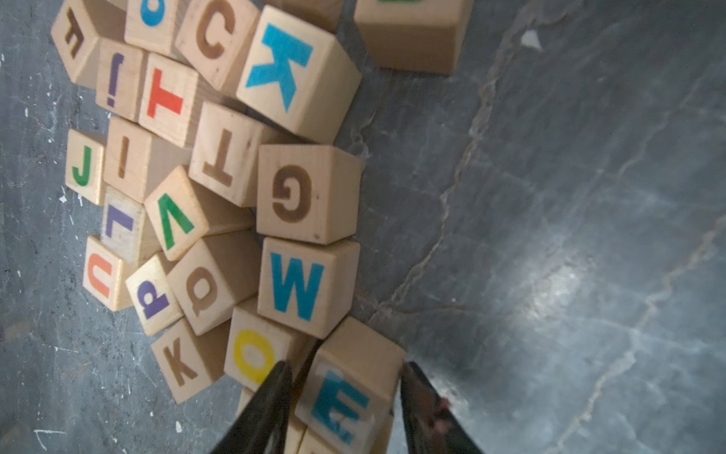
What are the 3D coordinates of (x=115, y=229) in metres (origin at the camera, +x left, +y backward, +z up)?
(0.114, -0.123, -0.001)

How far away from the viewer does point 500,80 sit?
0.086m

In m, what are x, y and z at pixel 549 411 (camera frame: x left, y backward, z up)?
(-0.071, -0.091, -0.061)

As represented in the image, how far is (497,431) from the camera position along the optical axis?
9.8 cm

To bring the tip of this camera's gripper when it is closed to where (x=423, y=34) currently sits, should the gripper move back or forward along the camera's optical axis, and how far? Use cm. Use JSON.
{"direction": "back", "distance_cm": 2.3}

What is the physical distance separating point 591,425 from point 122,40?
9.69 inches

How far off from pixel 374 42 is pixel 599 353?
12.1 cm

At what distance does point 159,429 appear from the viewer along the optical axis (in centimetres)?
17.7

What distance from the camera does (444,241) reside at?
9.8 cm

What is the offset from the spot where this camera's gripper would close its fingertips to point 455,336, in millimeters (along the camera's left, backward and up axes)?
(-40, -4, 11)

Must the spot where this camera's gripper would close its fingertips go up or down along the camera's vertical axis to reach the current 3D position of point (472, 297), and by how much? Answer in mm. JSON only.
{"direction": "up", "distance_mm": 26}

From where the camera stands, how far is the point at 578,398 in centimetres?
8.7

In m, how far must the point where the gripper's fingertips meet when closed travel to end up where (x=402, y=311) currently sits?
0.029

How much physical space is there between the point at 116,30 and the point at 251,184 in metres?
0.111

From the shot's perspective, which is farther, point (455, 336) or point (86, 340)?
point (86, 340)

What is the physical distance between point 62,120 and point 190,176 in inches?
6.89

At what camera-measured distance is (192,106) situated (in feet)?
0.329

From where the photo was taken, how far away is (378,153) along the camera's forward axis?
0.103 metres

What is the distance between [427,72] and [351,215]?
0.186ft

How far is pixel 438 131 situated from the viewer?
94 mm

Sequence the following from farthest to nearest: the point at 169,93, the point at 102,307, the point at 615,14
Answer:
the point at 102,307 > the point at 169,93 > the point at 615,14

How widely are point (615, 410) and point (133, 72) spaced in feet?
0.717

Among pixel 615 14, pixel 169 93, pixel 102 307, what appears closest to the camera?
pixel 615 14

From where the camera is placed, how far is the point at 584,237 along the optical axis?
0.083 meters

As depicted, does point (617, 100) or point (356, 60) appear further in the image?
point (356, 60)

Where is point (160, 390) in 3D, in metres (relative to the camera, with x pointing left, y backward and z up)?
(0.129, -0.172, -0.103)
